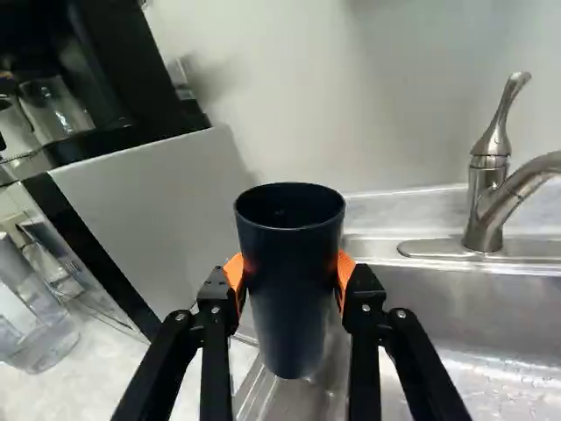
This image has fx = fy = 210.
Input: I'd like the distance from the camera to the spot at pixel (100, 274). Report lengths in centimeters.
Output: 28.5 cm.
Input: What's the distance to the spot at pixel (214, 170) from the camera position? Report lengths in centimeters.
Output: Roughly 45.9 cm from the viewpoint.
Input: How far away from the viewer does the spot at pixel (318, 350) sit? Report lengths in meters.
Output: Depth: 0.159 m.
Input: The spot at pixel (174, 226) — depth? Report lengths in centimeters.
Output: It's about 37.7 cm away.
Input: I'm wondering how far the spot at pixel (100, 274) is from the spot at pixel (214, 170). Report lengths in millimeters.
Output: Around 269 mm, point to point.
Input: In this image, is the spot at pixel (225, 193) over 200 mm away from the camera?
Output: yep
